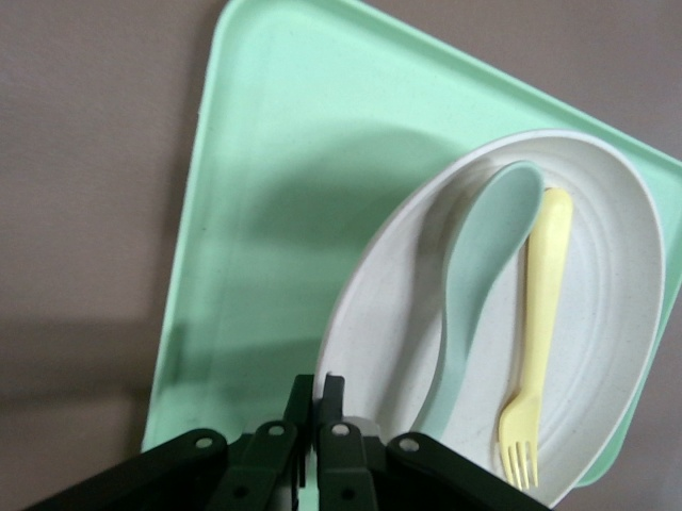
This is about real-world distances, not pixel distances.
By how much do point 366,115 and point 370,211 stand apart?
0.147 feet

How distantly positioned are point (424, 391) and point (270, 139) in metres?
0.129

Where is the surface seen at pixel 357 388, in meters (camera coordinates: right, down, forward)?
(0.005, 0.051, 0.165)

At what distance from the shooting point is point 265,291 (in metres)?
0.187

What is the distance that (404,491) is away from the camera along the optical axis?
0.107 meters

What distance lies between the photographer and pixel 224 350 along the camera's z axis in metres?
0.185

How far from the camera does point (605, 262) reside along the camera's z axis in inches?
7.96

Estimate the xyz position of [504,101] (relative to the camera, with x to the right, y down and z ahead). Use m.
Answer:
(0.088, -0.087, 0.224)

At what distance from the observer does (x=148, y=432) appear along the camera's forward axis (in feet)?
0.568

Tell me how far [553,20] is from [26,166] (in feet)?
0.867

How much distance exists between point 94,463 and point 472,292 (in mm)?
175

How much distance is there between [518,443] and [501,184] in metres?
0.140

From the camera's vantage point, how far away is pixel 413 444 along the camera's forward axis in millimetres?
111

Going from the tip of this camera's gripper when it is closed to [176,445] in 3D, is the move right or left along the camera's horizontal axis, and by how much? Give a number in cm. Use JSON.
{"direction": "left", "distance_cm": 3.5}

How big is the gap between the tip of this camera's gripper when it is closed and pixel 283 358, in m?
0.042

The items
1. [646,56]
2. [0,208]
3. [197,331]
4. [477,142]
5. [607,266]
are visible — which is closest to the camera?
[0,208]

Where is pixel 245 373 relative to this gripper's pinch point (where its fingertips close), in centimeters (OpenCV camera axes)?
(-3.6, -1.0, 2.7)

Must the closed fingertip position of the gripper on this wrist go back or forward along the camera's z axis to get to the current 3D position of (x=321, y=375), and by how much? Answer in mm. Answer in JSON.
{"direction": "back", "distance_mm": 21}

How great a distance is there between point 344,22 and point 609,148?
0.118 metres

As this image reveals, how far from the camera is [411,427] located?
183mm

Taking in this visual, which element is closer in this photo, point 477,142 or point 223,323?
point 223,323

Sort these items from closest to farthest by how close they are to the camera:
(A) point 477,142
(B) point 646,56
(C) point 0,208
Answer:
1. (C) point 0,208
2. (A) point 477,142
3. (B) point 646,56

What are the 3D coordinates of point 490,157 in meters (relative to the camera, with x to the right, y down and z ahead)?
(0.053, -0.037, 0.149)

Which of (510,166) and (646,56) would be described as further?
(646,56)

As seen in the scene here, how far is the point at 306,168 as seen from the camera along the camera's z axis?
0.602 feet

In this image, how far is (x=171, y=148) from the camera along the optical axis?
16.1 cm
